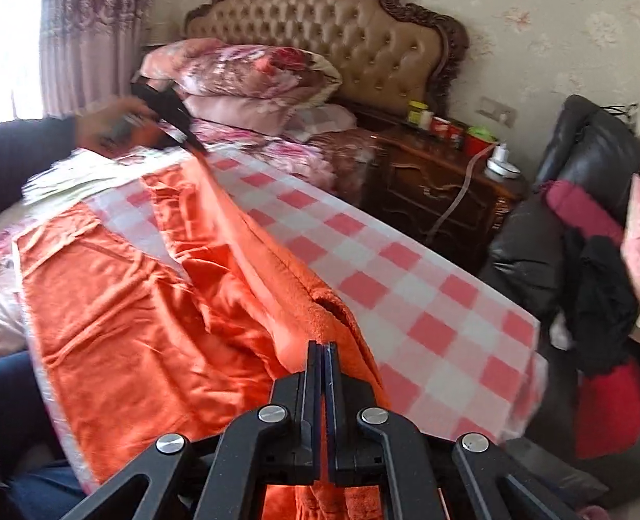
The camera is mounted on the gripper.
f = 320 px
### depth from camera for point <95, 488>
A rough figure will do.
19 cm

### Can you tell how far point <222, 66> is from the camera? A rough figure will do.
114 cm

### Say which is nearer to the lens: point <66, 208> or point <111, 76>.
point <66, 208>

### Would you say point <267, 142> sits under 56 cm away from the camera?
no

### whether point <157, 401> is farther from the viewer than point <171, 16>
no

